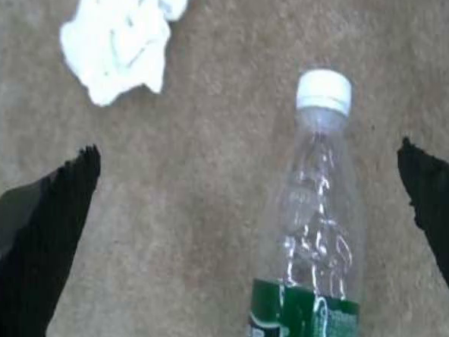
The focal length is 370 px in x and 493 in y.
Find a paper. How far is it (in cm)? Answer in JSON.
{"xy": [122, 33], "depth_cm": 25.8}
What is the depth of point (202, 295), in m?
0.242
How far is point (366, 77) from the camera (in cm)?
23.9
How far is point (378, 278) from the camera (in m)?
0.224
